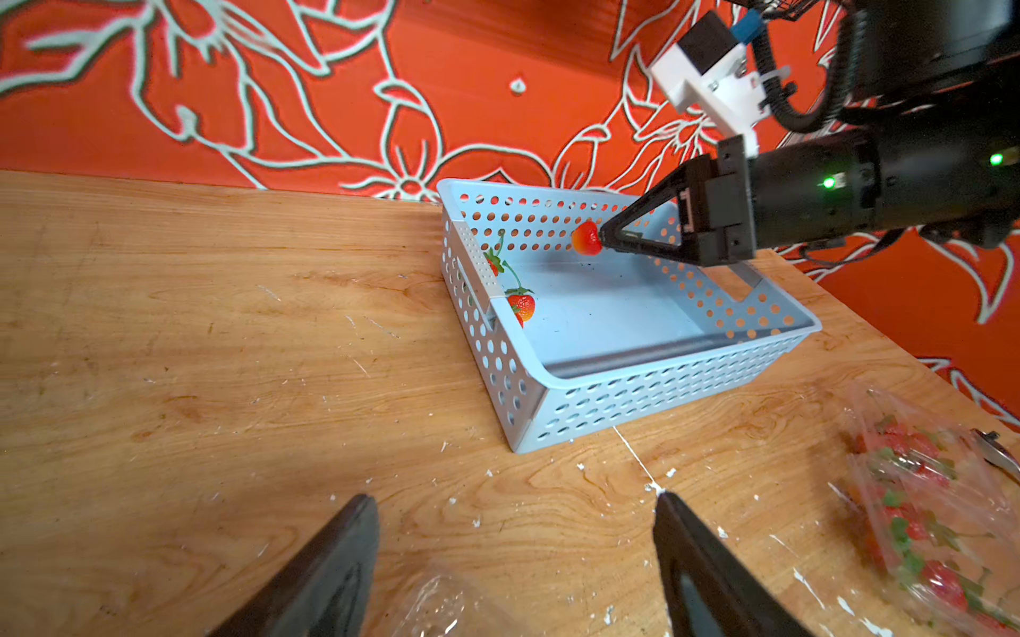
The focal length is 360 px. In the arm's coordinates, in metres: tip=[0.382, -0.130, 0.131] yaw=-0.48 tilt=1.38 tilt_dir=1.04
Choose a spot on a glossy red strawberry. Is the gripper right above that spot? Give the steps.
Glossy red strawberry: pixel (940, 578)
Spot straight below the gripper: (452, 629)
Gap right in the picture ≈ 0.283 m
Gap up in the picture ≈ 0.030 m
Picture right, in the arm's axes = (cos(yaw), sin(yaw)) = (cos(-0.48), sin(-0.48)) = (0.887, -0.462)
Picture up, in the arm's axes = (-sin(yaw), cos(yaw)) = (0.462, 0.887)
Move = gap right * picture right + gap up * picture up = 0.283 * (0.887, -0.462) + 0.030 * (0.462, 0.887) = (0.265, -0.104) m
Target = tip + move = (0.382, -0.130) + (0.265, -0.104) = (0.647, -0.234) m
Length of the move = sqrt(0.265^2 + (-0.104)^2) = 0.285 m
Lined up (within 0.02 m)? 0.285 >= 0.02, so no
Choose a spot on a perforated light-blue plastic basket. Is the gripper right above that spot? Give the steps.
Perforated light-blue plastic basket: pixel (639, 339)
Spot straight below the gripper: (452, 629)
Gap right in the picture ≈ 0.153 m
Gap up in the picture ≈ 0.216 m
Picture right, in the arm's axes = (cos(yaw), sin(yaw)) = (cos(-0.48), sin(-0.48)) = (0.887, -0.462)
Picture up, in the arm's axes = (-sin(yaw), cos(yaw)) = (0.462, 0.887)
Move = gap right * picture right + gap up * picture up = 0.153 * (0.887, -0.462) + 0.216 * (0.462, 0.887) = (0.236, 0.121) m
Target = tip + move = (0.382, -0.130) + (0.236, 0.121) = (0.618, -0.009) m
Length of the move = sqrt(0.236^2 + 0.121^2) = 0.265 m
Lined up (within 0.02 m)? 0.265 >= 0.02, so no
